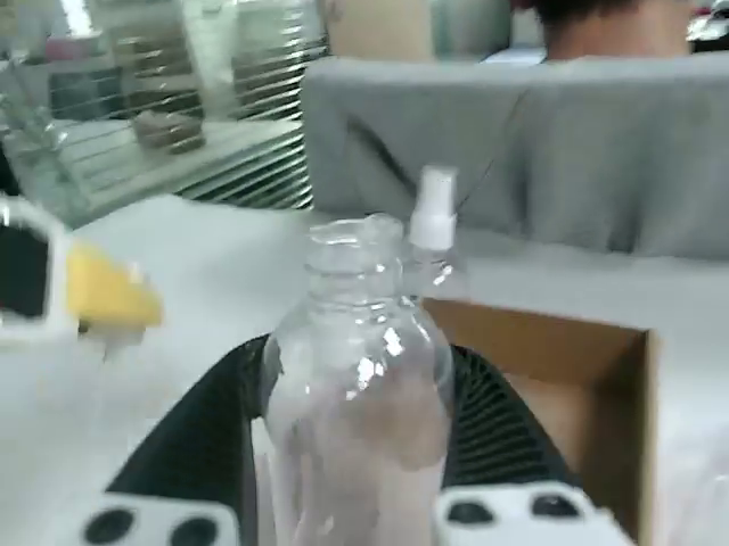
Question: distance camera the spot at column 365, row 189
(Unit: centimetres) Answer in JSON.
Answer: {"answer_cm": 53.8}

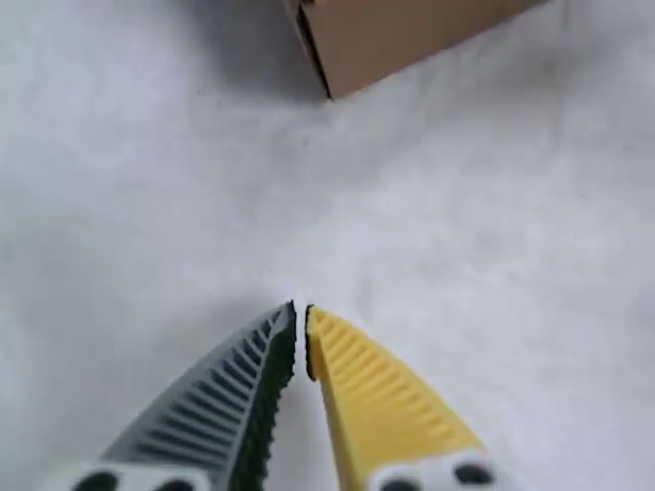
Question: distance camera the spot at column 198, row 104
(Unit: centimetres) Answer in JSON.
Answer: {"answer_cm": 18.6}

